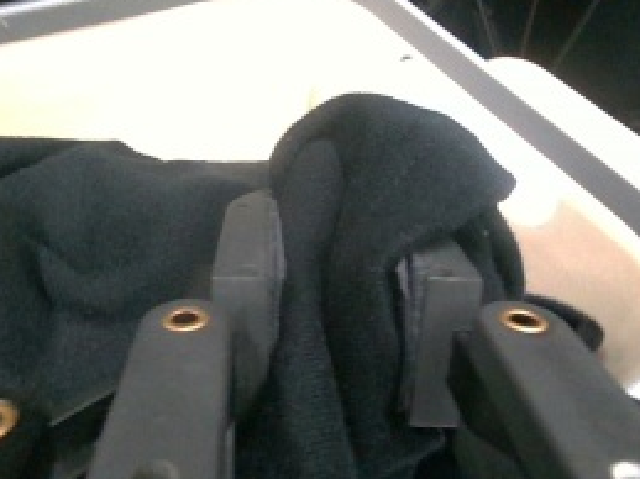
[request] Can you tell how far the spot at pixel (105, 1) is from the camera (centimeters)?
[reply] 18.1 cm
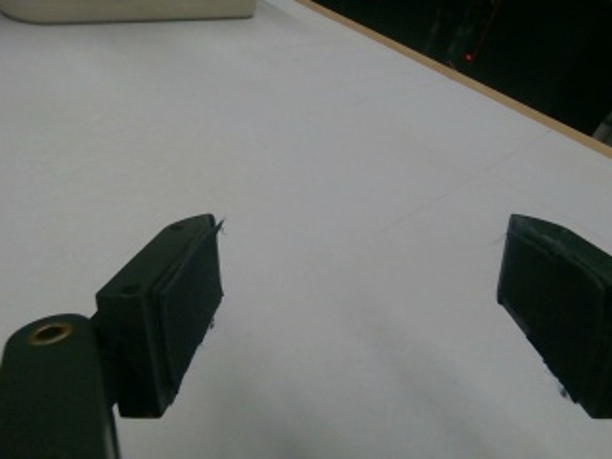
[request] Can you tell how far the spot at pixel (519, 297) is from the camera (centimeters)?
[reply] 9.4 cm
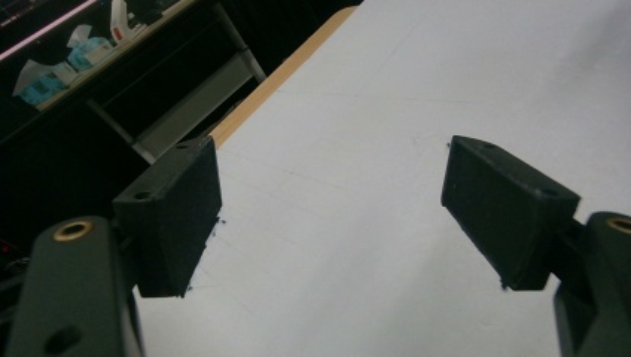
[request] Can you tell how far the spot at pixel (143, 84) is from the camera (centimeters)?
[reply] 148.7 cm
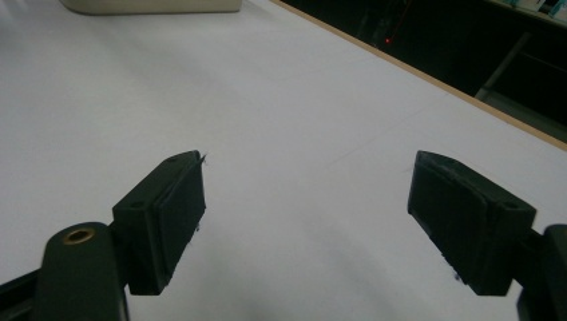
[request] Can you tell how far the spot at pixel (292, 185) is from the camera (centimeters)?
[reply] 19.9 cm
